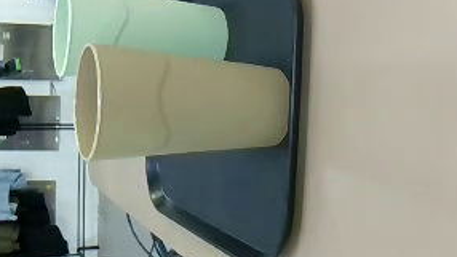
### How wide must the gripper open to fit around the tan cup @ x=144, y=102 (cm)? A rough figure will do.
7 centimeters.

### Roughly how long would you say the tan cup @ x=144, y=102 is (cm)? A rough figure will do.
17 centimeters.

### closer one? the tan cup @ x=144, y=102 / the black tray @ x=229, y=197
The tan cup.

